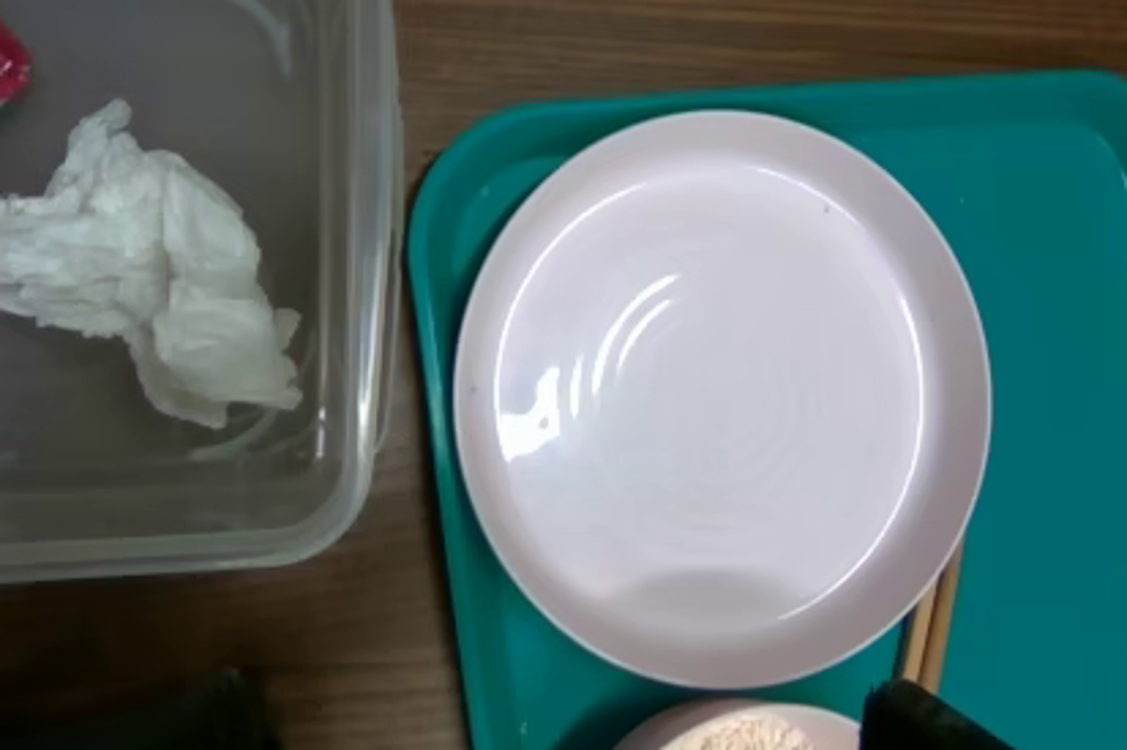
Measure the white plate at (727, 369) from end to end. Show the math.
Actual span: about 18.5 cm
Opposite edges: (723, 113), (723, 685)
Apparent span = 685 - 113 = 572 px
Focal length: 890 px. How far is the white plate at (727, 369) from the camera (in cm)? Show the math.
Depth = focal length * actual span / apparent span = 890 * 18.5 / 572 = 28.8 cm
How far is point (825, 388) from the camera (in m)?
0.310
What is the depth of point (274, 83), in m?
0.276
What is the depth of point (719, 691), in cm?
30.2
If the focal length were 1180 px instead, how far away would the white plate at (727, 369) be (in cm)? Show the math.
Depth = focal length * actual span / apparent span = 1180 * 18.5 / 572 = 38.2 cm
